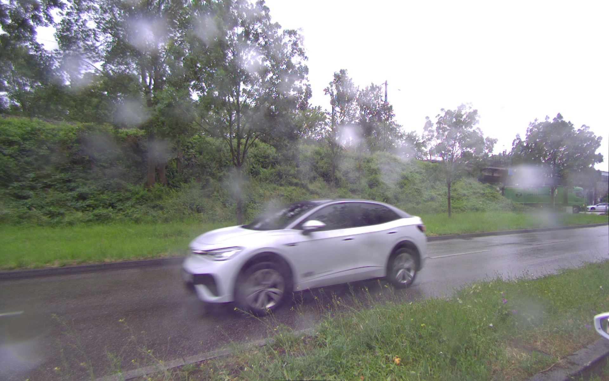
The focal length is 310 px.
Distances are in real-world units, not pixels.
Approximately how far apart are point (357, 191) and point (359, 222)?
19.6 m

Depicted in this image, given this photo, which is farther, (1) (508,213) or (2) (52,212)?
(1) (508,213)

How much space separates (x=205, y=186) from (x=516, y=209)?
25.7m

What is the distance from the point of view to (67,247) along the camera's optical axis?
7901 mm

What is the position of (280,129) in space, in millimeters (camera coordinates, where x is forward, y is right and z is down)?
(11539, -988, -2262)

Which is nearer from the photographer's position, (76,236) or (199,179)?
(76,236)

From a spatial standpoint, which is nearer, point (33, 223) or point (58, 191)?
point (33, 223)

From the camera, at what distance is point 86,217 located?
12967 mm

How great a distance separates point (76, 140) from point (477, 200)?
97.7 feet

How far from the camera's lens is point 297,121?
1118 centimetres

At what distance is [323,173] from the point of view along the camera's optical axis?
24579 millimetres

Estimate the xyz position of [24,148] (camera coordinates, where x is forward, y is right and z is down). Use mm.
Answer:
(16940, -15291, -2303)

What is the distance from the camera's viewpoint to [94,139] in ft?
61.4

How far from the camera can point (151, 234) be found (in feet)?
36.6

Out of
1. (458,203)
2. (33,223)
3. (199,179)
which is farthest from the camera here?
(458,203)

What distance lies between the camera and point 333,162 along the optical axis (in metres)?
23.5

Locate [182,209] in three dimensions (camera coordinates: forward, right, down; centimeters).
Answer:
(1534, -613, 76)

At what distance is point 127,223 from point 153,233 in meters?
2.78

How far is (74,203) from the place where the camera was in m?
13.6

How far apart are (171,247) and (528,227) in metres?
19.2

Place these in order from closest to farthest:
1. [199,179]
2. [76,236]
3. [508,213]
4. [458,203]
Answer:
[76,236], [199,179], [508,213], [458,203]

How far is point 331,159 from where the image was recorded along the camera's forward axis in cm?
2331

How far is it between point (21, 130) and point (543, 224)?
1213 inches
